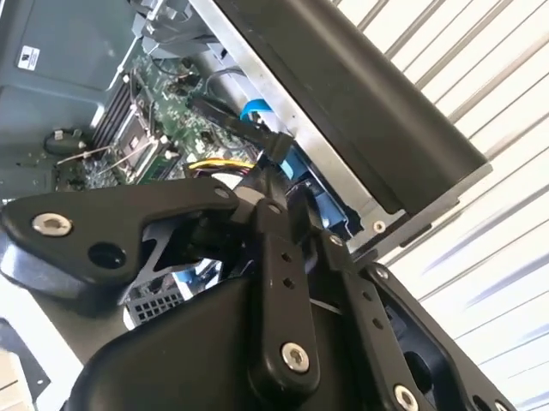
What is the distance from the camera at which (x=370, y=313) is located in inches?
3.32

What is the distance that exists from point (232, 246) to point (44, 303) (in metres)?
0.056

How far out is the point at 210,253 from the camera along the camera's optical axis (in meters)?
0.110

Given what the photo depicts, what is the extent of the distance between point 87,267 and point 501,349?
0.309 meters

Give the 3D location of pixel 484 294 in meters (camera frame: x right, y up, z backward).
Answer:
(0.168, -0.072, -0.268)

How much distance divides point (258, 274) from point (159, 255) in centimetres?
3.2

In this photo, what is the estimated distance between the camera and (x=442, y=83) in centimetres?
27.6

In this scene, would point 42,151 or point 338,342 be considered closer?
point 338,342

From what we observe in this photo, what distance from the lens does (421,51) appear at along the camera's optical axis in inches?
11.15

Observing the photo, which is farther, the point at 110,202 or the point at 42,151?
the point at 42,151

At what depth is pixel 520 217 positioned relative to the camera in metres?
0.252

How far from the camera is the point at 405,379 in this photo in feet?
0.223

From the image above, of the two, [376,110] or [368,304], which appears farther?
[376,110]

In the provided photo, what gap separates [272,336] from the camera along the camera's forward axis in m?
0.065

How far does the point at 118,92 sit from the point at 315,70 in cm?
42.3

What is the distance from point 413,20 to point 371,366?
0.305 meters

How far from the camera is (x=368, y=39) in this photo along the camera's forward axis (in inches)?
5.60

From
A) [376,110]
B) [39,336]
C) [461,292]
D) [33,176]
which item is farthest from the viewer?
[33,176]

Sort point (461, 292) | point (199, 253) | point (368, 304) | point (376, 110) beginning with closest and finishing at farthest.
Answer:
1. point (368, 304)
2. point (199, 253)
3. point (376, 110)
4. point (461, 292)

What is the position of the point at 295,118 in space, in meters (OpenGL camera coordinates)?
(0.010, 0.039, -0.152)

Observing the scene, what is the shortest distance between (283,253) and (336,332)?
2.4 centimetres

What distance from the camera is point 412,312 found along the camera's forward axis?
0.101m

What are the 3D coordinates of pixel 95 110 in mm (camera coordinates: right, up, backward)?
(-270, 143, -509)
